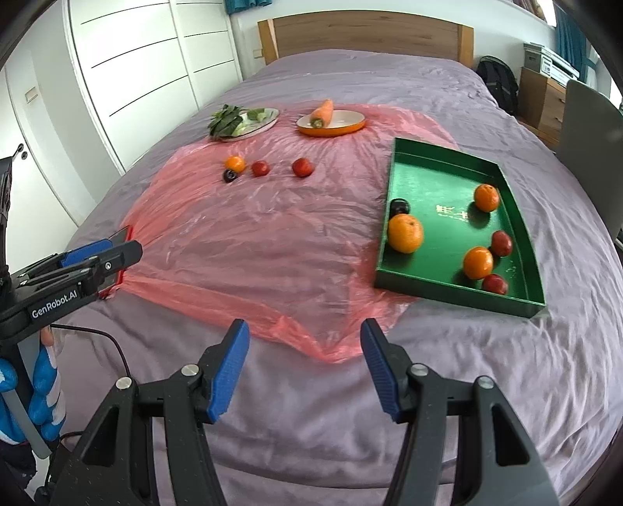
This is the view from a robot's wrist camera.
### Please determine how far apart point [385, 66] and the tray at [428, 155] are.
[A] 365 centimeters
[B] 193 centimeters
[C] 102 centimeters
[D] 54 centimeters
C

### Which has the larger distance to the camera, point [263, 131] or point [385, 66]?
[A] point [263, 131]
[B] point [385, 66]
B

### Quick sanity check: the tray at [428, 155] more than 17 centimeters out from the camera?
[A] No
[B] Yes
B

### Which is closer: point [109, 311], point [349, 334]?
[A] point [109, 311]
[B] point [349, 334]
B

